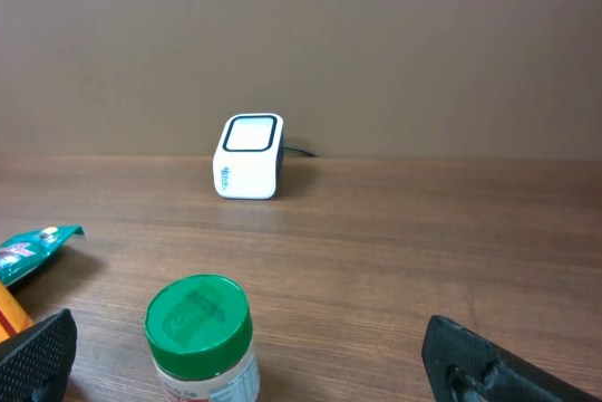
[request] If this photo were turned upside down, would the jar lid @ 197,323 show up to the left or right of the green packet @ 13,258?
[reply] Left
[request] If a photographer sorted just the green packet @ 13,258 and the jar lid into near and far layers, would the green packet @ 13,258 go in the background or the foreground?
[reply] The background
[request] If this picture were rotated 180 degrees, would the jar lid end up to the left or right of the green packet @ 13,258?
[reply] Left
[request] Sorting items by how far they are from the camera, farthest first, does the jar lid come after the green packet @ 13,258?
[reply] Yes
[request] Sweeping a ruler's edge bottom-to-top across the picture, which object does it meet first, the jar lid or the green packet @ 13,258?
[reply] The jar lid
